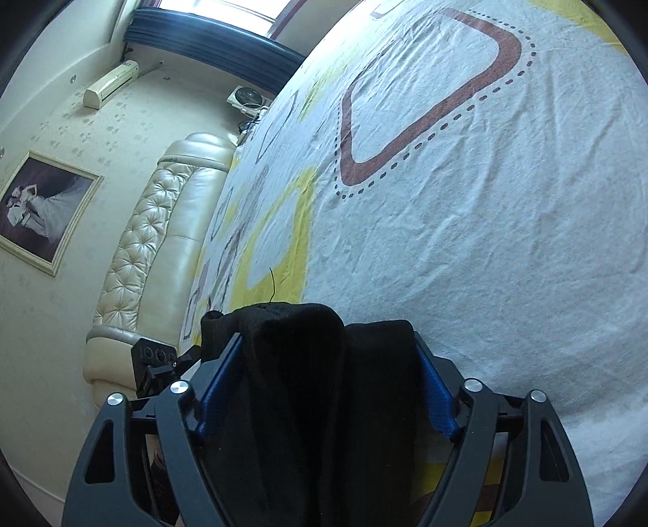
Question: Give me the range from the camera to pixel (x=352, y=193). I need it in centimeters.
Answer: 18 cm

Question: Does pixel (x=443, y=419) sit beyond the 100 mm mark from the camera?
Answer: no

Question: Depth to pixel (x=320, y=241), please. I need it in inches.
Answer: 8 in

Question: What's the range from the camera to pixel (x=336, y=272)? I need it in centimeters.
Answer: 17 cm

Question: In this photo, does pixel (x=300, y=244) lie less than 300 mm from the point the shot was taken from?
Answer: yes

